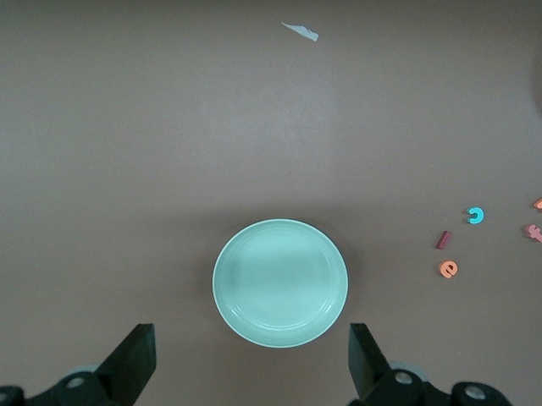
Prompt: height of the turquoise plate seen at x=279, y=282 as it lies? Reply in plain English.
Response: I'd say 22 mm.

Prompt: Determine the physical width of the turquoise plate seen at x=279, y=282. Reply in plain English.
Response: 196 mm or so.

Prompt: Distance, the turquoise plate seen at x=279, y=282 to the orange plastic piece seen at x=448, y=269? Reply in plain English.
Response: That's roughly 258 mm.

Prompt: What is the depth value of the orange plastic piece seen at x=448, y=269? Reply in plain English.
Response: Approximately 495 mm.

